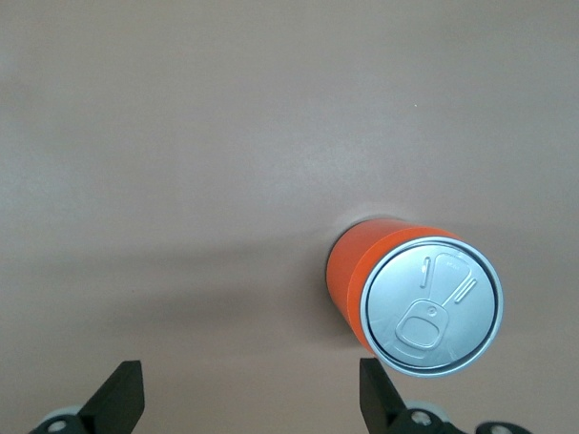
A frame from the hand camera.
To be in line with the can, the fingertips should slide 17.4 cm right.
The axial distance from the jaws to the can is 25.0 cm.
